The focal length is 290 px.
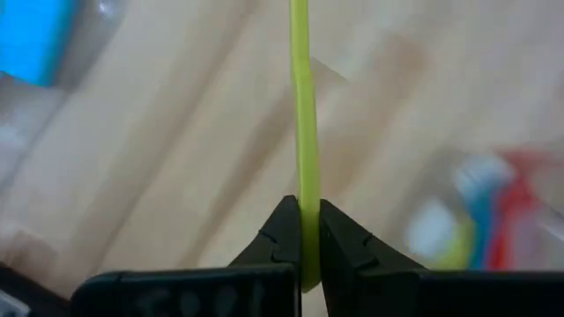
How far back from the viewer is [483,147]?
21.3 cm

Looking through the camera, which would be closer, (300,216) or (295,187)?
(300,216)

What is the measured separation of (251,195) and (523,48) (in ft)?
0.742

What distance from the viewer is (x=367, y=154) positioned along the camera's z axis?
8.45 inches

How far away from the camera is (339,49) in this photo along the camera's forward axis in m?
0.206

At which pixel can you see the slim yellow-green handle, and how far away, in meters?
(304, 115), 0.096 meters

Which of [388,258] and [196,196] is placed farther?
[196,196]

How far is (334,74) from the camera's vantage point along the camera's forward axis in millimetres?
208

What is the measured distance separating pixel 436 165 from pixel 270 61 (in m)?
0.147

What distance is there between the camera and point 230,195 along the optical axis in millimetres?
220

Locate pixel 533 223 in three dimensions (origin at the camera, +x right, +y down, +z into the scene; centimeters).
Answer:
(19.2, 4.8, 21.8)

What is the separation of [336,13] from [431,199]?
0.510 feet

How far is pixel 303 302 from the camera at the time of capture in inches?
9.03

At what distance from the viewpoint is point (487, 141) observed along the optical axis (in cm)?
21.2

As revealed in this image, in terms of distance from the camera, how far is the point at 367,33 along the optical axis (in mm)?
205

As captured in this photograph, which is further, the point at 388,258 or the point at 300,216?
the point at 300,216

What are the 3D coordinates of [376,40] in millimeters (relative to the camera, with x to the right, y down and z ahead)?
(67, -88, 205)

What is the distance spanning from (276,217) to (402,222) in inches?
6.50
